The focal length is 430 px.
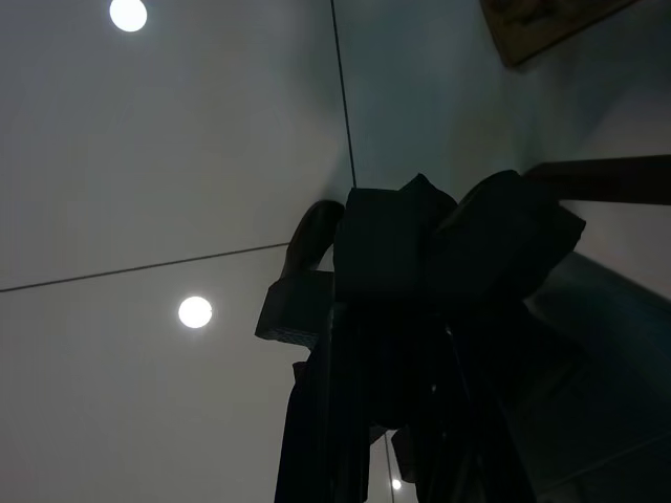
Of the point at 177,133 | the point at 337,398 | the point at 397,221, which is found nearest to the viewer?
the point at 337,398

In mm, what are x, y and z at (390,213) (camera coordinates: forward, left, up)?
(108, -13, 10)

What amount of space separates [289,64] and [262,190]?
174mm

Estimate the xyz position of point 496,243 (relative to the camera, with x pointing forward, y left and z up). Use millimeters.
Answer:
(105, -39, 2)

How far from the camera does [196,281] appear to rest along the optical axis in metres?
0.599

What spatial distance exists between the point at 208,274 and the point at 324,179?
211 millimetres

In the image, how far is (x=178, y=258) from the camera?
0.589 metres

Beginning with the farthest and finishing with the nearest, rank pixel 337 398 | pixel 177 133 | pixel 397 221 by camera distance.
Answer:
pixel 177 133 → pixel 397 221 → pixel 337 398

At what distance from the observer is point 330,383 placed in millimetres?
75

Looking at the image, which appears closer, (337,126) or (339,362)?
(339,362)

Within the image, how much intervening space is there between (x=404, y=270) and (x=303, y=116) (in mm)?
532

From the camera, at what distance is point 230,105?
0.570 m

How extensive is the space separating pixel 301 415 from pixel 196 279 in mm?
559

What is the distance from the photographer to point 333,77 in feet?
1.936

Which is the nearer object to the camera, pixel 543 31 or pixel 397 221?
pixel 397 221

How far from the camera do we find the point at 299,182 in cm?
60.2

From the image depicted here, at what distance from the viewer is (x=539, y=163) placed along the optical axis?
67.9cm

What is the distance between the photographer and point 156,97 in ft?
1.816

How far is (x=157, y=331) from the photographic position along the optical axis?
60.1cm

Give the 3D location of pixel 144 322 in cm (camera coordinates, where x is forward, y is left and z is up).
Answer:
(59.6, 27.3, -9.8)

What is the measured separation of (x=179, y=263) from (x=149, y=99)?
8.68 inches
